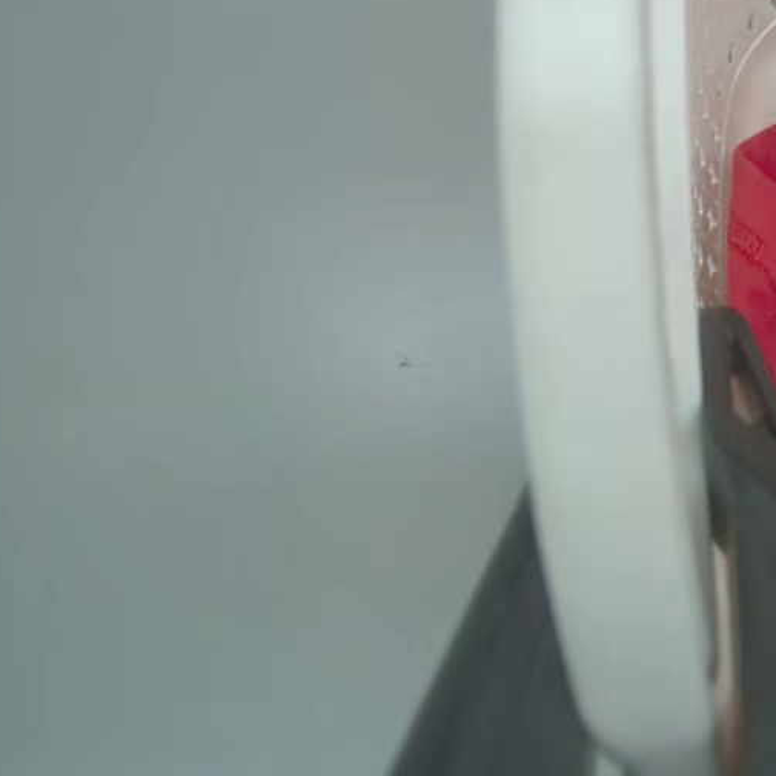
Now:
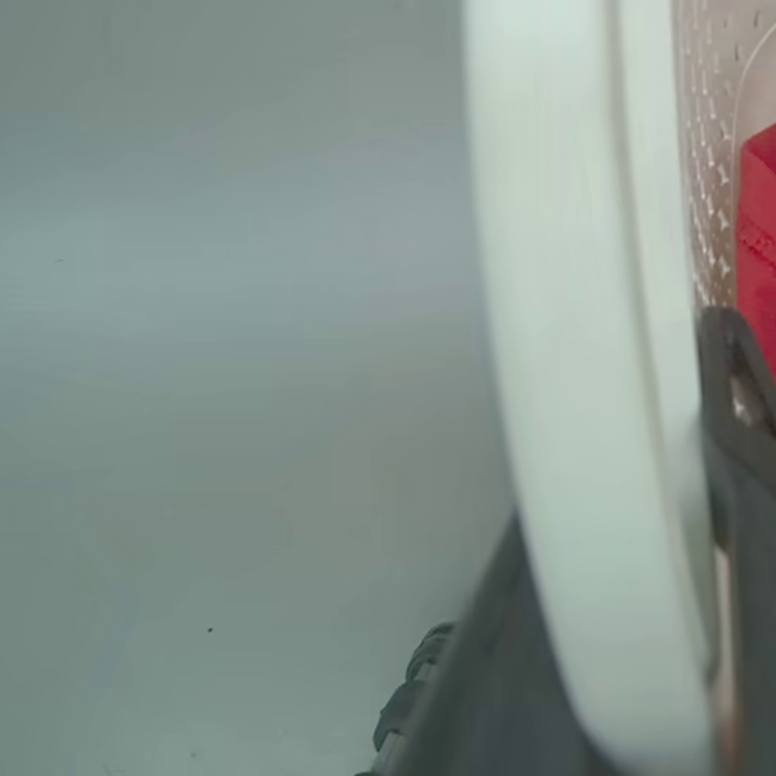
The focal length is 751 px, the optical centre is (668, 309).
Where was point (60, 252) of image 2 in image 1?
out of view
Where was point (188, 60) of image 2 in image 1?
out of view
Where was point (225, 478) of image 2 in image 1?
out of view
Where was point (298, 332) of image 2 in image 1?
out of view
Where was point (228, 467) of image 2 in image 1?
out of view
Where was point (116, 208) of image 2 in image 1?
out of view
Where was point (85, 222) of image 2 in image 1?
out of view
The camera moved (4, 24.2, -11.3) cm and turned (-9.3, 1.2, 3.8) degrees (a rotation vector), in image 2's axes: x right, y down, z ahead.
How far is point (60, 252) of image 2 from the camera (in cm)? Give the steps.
Match in image 1: out of view, so can't triangulate
Depth ≈ 32.5 cm
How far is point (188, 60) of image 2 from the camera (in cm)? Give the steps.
Match in image 1: out of view, so can't triangulate
Depth ≈ 32.6 cm
